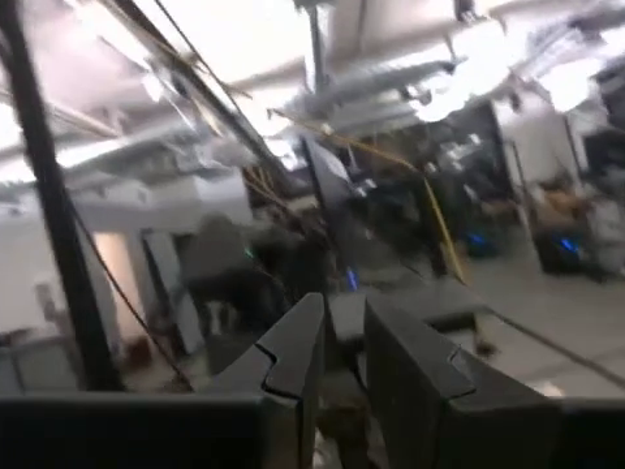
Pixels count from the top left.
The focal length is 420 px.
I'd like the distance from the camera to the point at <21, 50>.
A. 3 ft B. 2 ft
B.
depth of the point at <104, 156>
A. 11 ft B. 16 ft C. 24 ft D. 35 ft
B.
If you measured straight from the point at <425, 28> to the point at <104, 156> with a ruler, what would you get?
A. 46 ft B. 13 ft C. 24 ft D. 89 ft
B.
